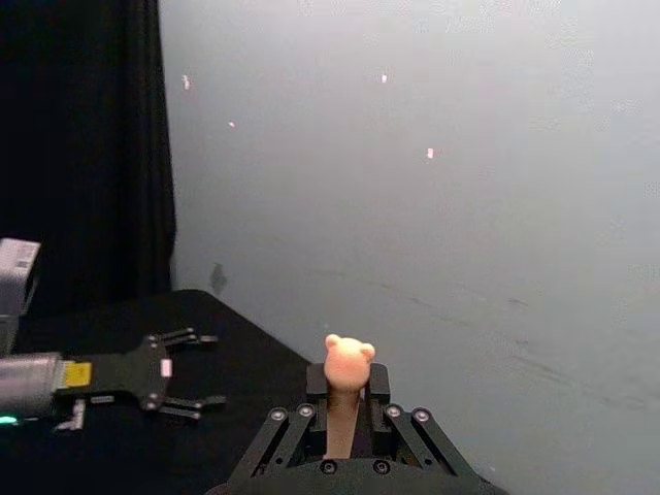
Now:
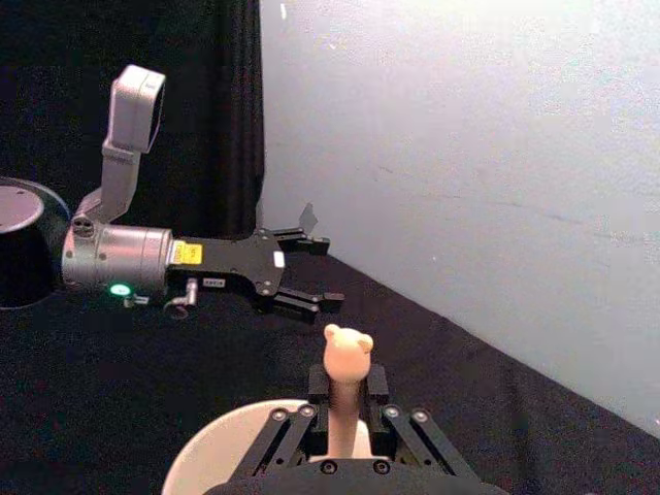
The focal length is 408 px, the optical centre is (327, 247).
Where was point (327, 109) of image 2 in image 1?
[229, 180]
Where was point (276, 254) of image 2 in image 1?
[164, 362]
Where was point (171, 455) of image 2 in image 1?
out of view
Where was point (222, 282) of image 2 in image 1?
[110, 397]
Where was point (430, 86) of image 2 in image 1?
[312, 175]
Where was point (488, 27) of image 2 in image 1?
[353, 134]
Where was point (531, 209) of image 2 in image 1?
[395, 291]
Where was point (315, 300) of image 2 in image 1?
[198, 406]
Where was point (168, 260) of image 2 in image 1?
[55, 385]
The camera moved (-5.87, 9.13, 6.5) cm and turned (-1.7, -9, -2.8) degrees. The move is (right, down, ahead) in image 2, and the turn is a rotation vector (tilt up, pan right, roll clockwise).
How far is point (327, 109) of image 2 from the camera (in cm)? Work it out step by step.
Same point in image 1: (229, 180)
Lens distortion: small
With the camera's turn undone = (229, 180) rotated by (1.7, 9, 2.8) degrees = (298, 166)
Shift in y = 166 - 109 = 57 px
Pixels from centre = 166 - 247 = -81 px
Depth = (focal length * move down - pixels from centre * move ahead) / shift = (408 * 9.13 - (-81) * 6.5) / 57 = (3725.04 - (-526.5)) / 57 = 4251.54 / 57 = 74.6 cm
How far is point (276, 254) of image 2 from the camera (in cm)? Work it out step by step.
Same point in image 1: (164, 362)
Lens distortion: small
With the camera's turn undone = (164, 362) rotated by (1.7, 9, 2.8) degrees = (231, 338)
Shift in y = 338 - 254 = 84 px
Pixels from centre = 338 - 247 = 91 px
Depth = (focal length * move down - pixels from centre * move ahead) / shift = (408 * 9.13 - 91 * 6.5) / 84 = (3725.04 - 591.5) / 84 = 3133.54 / 84 = 37.3 cm
